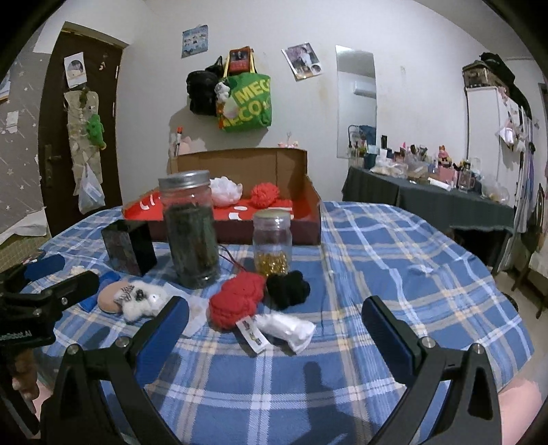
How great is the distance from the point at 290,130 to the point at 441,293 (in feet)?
4.338

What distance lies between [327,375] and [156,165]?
167.4 centimetres

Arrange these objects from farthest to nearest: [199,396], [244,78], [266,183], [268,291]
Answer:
[244,78] → [266,183] → [268,291] → [199,396]

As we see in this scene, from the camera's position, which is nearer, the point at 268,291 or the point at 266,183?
the point at 268,291

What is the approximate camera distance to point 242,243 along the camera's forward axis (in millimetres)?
325

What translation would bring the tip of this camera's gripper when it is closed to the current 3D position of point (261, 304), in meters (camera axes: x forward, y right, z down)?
(0.076, -0.014, 0.031)

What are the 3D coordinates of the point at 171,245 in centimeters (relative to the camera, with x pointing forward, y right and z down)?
(20.9, -11.2, 0.9)

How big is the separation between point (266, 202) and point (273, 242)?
0.273m

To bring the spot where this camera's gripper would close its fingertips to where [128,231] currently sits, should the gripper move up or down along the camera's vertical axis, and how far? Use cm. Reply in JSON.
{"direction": "up", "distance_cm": 4.4}

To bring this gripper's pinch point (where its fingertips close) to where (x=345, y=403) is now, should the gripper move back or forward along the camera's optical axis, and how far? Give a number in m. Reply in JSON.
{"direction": "back", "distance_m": 0.026}

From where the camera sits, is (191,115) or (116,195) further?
(116,195)

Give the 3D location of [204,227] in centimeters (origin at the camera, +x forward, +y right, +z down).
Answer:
(20.8, -7.2, -1.1)

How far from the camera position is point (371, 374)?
0.398ft

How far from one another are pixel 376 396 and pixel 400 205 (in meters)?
0.825

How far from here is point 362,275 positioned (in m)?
0.232

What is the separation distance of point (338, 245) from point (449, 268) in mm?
183

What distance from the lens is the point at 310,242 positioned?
320 millimetres

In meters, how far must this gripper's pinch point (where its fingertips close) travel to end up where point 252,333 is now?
0.047

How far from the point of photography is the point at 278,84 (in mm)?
1118

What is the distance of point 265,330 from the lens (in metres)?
0.155

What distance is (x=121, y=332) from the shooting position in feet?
0.490

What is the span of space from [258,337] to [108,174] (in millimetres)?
1795

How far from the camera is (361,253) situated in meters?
0.300

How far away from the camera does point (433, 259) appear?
272 mm

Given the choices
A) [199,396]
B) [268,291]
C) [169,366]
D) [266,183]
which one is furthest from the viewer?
[266,183]

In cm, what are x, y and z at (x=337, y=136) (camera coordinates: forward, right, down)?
(126.0, 42.6, -68.5)

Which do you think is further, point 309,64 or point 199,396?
point 309,64
